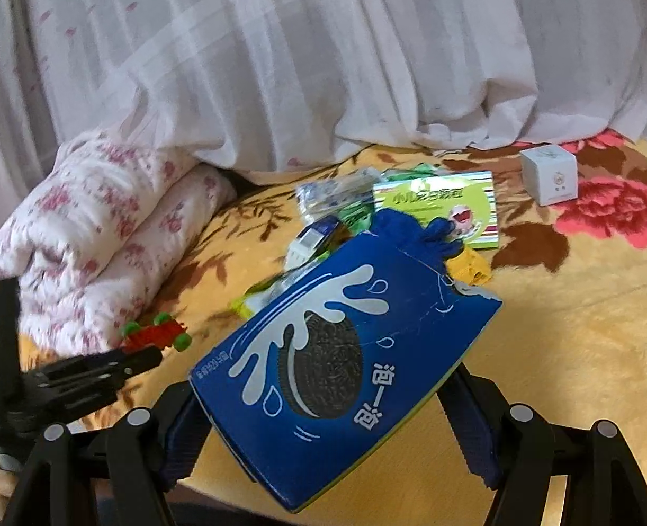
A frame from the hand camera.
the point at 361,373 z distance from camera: 7.5 cm
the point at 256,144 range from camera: 64.8 cm
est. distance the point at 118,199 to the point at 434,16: 63.5 cm
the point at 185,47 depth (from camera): 51.6 cm
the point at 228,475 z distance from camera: 21.8 cm
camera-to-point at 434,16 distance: 42.5 cm
